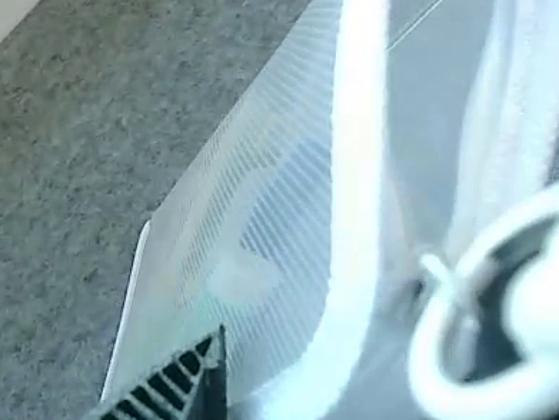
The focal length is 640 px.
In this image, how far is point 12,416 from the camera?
286 mm

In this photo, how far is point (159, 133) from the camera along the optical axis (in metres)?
0.360

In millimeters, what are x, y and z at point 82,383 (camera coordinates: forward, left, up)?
(284, 89, -79)

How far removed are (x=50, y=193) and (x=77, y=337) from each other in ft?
0.326

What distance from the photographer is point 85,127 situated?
38.4 cm

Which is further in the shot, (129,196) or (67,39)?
(67,39)

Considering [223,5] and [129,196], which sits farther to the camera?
[223,5]

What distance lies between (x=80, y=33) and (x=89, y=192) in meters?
0.145

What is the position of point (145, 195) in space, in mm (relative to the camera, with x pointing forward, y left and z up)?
(337, 71, 8)

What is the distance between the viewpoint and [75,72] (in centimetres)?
41.9

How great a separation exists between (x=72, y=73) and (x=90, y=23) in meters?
0.047

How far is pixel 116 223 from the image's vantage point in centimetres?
33.3

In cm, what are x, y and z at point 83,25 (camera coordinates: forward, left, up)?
(44.6, 13.4, 12.7)

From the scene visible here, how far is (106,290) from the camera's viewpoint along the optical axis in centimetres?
31.0

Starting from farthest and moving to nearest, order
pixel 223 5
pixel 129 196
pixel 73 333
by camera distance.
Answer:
1. pixel 223 5
2. pixel 129 196
3. pixel 73 333

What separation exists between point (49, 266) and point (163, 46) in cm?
15.7

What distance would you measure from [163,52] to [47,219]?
0.415ft

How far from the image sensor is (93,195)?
0.349m

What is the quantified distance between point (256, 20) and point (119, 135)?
105 mm

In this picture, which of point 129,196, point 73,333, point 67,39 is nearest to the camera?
point 73,333

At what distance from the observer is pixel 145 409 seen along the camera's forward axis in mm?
103

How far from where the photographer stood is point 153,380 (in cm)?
11.3
